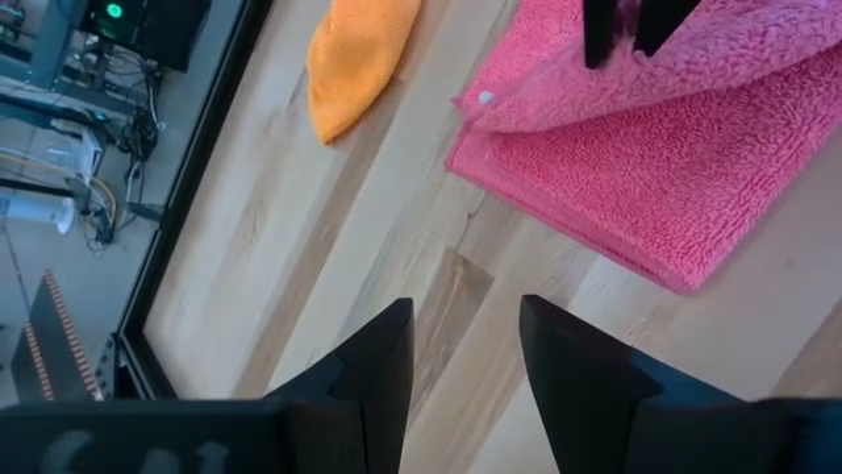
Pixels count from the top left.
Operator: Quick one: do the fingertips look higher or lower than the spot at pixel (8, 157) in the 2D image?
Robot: The fingertips are lower in the 2D image.
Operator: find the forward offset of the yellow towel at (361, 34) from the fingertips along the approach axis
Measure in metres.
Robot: Around 0.232 m forward.
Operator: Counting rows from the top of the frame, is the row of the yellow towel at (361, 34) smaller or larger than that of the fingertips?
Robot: The row number is smaller for the yellow towel at (361, 34).
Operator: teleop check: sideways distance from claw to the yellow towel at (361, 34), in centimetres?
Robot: Close to 5.6 cm to the left.
